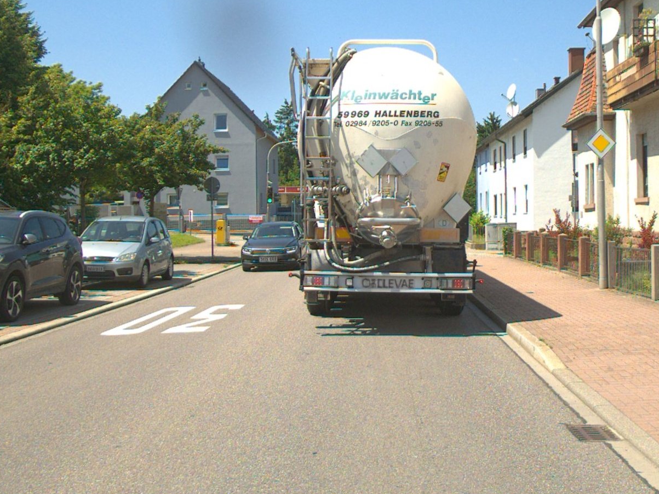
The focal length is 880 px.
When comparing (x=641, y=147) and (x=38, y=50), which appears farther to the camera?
(x=38, y=50)

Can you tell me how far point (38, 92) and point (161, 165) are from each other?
18.6 m

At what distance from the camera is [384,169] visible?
1144 cm

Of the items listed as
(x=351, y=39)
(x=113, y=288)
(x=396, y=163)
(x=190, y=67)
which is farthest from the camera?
(x=190, y=67)

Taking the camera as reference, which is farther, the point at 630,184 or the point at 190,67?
the point at 190,67

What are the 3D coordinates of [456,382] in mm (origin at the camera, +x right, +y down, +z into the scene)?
(1201, 1220, 8374)

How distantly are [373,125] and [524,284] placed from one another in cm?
802

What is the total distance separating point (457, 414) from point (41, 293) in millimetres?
9990

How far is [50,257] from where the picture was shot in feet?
49.4

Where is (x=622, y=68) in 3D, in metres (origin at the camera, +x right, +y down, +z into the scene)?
(7.85, -4.57, 23.05)

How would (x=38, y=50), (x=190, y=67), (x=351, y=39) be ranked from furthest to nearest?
(x=190, y=67)
(x=38, y=50)
(x=351, y=39)

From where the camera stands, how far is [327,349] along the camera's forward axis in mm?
10535

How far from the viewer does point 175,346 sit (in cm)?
1116

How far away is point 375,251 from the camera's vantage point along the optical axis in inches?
483

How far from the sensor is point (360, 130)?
11512mm

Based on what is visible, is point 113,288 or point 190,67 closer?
point 113,288

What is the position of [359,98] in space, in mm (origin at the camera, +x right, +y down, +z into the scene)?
(389, -1868, 11585)

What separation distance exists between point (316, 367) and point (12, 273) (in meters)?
6.77

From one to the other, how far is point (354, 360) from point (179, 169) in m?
22.7

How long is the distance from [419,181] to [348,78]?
1619 mm

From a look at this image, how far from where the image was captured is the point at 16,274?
14366 millimetres

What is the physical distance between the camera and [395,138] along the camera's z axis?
11.5 meters

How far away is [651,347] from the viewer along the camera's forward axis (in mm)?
9437
